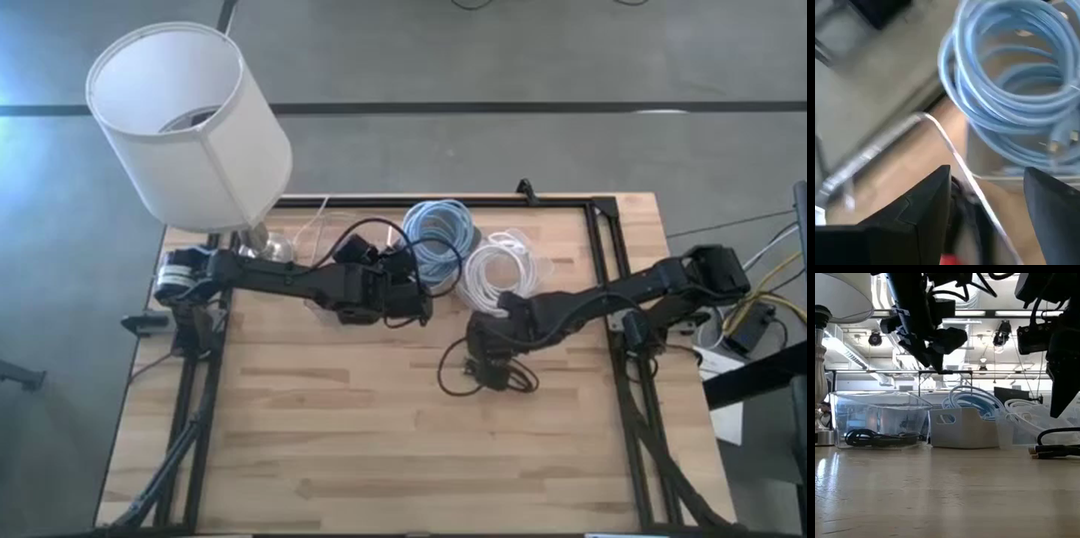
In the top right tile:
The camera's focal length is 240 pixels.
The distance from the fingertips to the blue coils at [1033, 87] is 196 millimetres.
